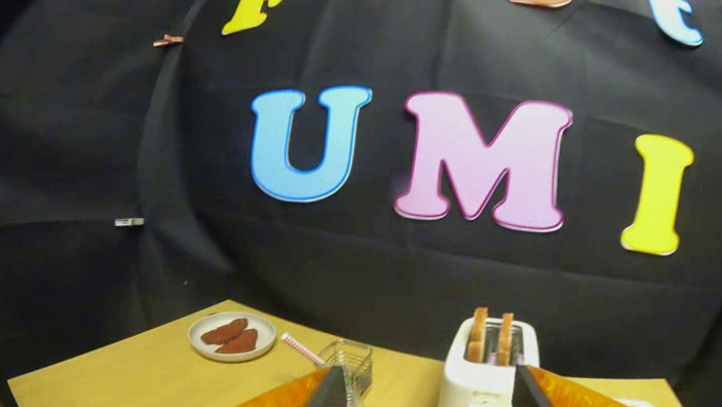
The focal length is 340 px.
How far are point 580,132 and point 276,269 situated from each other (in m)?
0.791

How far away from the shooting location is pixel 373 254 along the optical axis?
72.1 cm

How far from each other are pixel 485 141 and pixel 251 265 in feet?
2.230

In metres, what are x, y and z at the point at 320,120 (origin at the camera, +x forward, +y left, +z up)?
(0.763, 0.099, 0.220)

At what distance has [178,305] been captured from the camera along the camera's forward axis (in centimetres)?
100.7

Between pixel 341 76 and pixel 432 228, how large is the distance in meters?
0.454

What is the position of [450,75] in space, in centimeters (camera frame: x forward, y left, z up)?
(65.0, -17.4, 31.5)

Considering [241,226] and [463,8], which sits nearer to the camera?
[463,8]

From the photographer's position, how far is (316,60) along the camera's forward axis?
772 mm

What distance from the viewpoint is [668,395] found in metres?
0.329

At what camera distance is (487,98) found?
62.2 cm

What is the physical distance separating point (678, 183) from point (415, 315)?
2.210 feet

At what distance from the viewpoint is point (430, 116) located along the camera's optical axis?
0.666m

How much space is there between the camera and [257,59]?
0.849 m

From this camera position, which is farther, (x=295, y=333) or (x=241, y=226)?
(x=241, y=226)

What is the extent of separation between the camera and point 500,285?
0.616m

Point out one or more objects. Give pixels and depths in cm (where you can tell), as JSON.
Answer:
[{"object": "striped straw", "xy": [302, 349], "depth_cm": 45.5}, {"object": "yellow wooden table", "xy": [105, 397]}]

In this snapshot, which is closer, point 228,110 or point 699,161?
point 699,161
